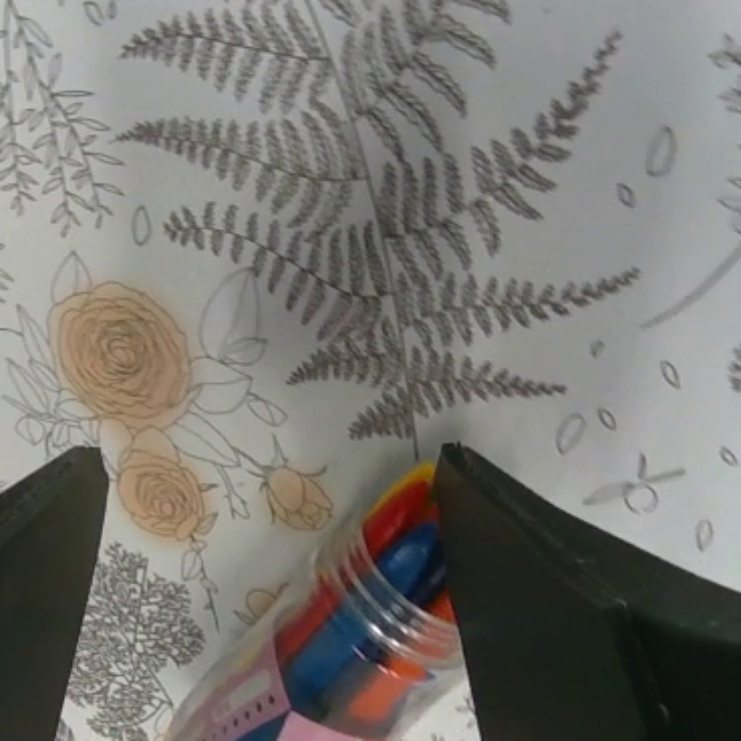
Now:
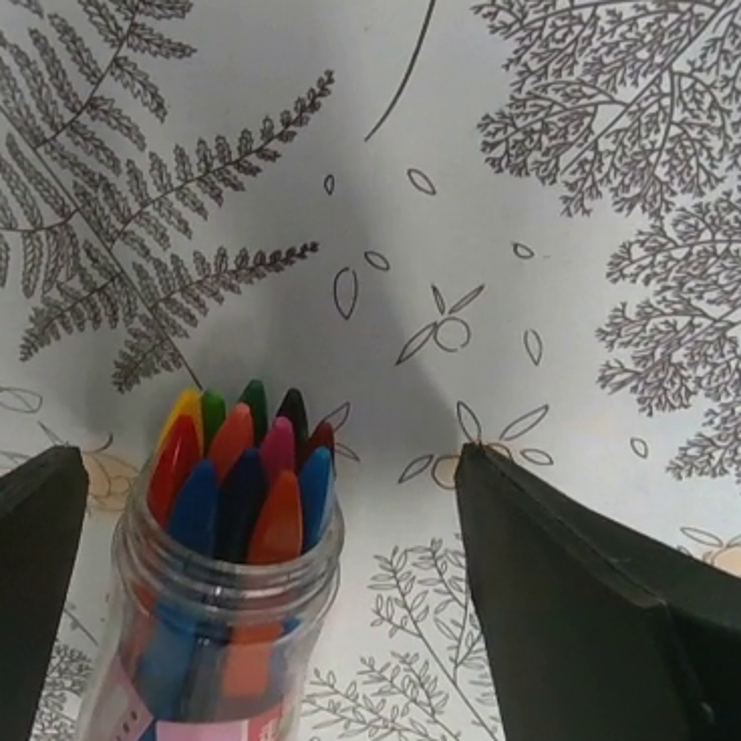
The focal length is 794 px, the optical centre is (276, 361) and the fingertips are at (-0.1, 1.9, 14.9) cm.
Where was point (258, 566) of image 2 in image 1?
[430, 615]
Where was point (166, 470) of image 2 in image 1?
[389, 512]
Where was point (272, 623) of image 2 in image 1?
[417, 664]
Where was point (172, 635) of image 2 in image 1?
[336, 641]
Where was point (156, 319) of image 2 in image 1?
[409, 394]
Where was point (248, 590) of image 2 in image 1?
[412, 630]
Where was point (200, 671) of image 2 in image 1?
[345, 680]
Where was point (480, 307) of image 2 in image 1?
[673, 486]
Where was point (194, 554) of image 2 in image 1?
[387, 584]
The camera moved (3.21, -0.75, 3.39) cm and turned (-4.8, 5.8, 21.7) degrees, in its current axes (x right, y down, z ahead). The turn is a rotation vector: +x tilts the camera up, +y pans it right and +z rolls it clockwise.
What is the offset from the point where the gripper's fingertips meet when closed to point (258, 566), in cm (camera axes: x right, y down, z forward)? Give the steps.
Match in image 1: (430, 615)
Lens distortion: small
Without the rotation = (430, 615) rotated by (4.8, -5.8, -21.7) degrees = (415, 484)
Shift in x = 415 - 258 = 157 px
Pixels from centre = 415 - 276 = 139 px
Depth = (focal length · move right - pixels from centre · move ahead) / shift = (794 · 3.21 - 139 · 3.39) / 157 = (2548.74 - 471.21) / 157 = 2077.53 / 157 = 13.2 cm
Right of the camera = (x - centre x) · depth / focal length = (258 - 276) · 13.2 / 794 = -0.3 cm
Down from the camera = (y - centre y) · depth / focal length = (566 - 361) · 13.2 / 794 = 3.4 cm
Offset = (right, down, depth) - fingertips = (-0.3, 3.4, 13.2) - (-0.1, 1.9, 14.9) = (-0.2, 1.5, -1.7) cm
Would closing now pinch that exact spot? yes
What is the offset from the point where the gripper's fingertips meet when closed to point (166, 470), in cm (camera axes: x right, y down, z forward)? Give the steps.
Match in image 1: (389, 512)
Lens distortion: small
Without the rotation = (389, 512) rotated by (4.8, -5.8, -21.7) degrees = (343, 408)
Shift in x = 343 - 166 = 177 px
Pixels from centre = 343 - 276 = 67 px
Depth = (focal length · move right - pixels from centre · move ahead) / shift = (794 · 3.21 - 67 · 3.39) / 177 = (2548.74 - 227.13) / 177 = 2321.61 / 177 = 13.1 cm
Right of the camera = (x - centre x) · depth / focal length = (166 - 276) · 13.1 / 794 = -1.8 cm
Down from the camera = (y - centre y) · depth / focal length = (470 - 361) · 13.1 / 794 = 1.8 cm
Offset = (right, down, depth) - fingertips = (-1.8, 1.8, 13.1) - (-0.1, 1.9, 14.9) = (-1.7, -0.1, -1.8) cm
Would closing now pinch that exact spot? maybe
